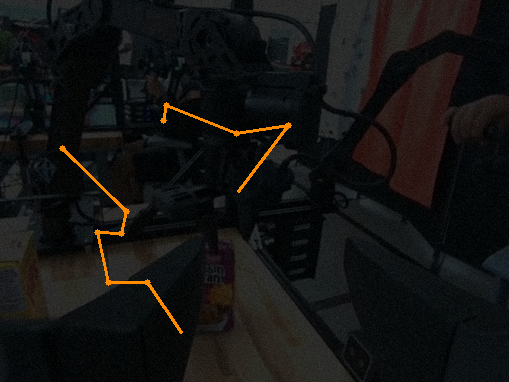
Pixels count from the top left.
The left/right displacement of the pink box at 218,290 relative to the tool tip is 52 mm left.
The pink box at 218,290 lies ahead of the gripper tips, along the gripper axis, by 294 mm.
